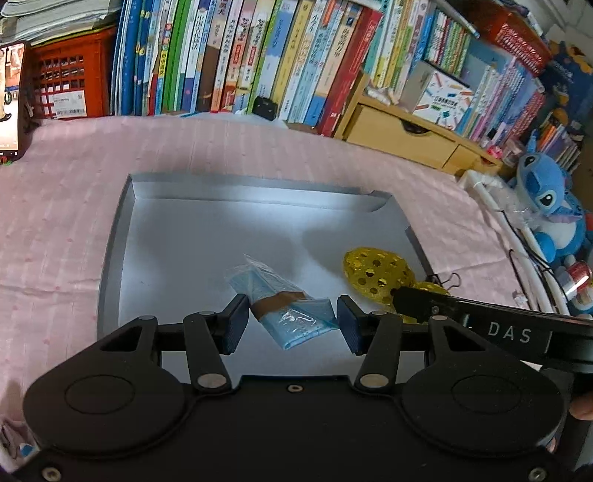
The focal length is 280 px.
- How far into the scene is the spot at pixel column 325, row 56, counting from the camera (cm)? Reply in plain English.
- Measured from the camera, the spot at pixel column 325, row 56 is 36.1 cm away.
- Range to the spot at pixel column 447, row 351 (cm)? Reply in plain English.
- The z-distance from the camera to the spot at pixel column 447, row 351 is 6.6 cm.
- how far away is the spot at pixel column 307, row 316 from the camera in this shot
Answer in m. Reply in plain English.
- The spot at pixel column 307, row 316 appears at a camera distance of 0.139 m.
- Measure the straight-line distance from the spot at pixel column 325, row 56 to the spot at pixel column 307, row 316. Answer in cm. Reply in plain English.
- A string stretched from the spot at pixel column 325, row 56 to the spot at pixel column 307, row 316 would measure 38.7 cm.
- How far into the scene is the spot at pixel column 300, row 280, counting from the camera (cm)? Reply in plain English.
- The spot at pixel column 300, row 280 lies at roughly 24.3 cm from the camera.
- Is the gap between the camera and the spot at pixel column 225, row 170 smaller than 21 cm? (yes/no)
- No.
